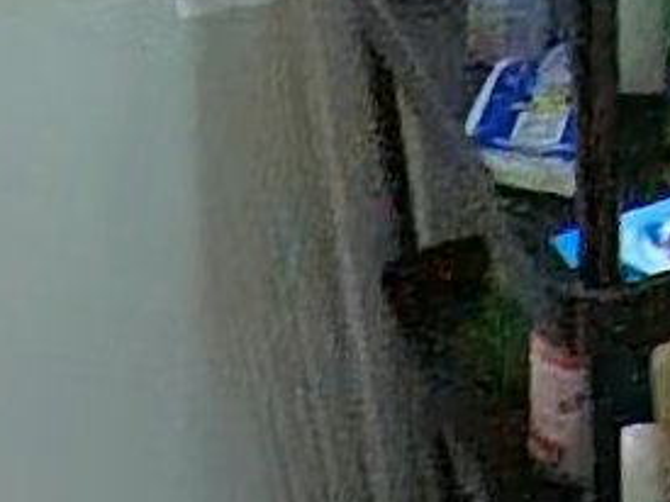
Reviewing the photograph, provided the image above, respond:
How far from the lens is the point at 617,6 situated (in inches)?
23.83

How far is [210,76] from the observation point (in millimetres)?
917

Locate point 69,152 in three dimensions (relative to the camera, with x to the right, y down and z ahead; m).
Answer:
(-0.178, -0.066, 0.988)

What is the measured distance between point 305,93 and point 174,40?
0.282ft

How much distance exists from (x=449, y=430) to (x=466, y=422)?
0.02 m

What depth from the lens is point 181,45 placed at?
89.7cm

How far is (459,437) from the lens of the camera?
984mm

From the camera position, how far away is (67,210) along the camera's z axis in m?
1.03

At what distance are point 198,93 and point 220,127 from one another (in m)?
0.03

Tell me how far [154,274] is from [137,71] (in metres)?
0.20

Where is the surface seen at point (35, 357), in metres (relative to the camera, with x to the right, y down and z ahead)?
(-0.229, 0.081, 1.136)

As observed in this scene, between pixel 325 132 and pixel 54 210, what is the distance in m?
0.23

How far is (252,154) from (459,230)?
0.527 ft

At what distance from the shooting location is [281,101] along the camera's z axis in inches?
35.91

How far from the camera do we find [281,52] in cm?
87.1

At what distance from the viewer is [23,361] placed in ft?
3.73

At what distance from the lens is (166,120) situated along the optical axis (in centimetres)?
95.7

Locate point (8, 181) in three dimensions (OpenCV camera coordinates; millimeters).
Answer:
(-226, -48, 1023)
